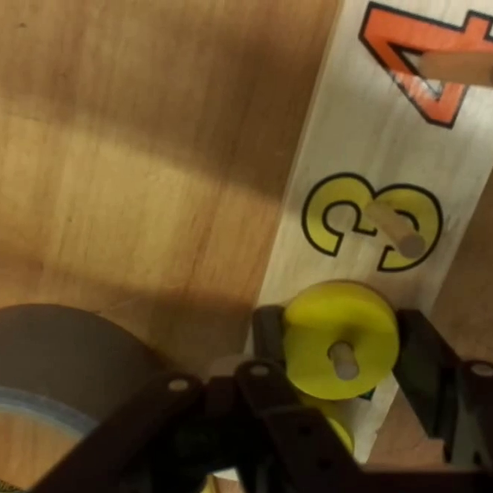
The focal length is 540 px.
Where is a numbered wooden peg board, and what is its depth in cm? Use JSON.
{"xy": [405, 132], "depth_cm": 15.9}
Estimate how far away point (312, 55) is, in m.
0.151
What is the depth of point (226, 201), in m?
0.167
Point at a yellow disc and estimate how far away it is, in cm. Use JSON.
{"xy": [338, 314], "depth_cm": 16.6}
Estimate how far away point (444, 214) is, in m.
0.169
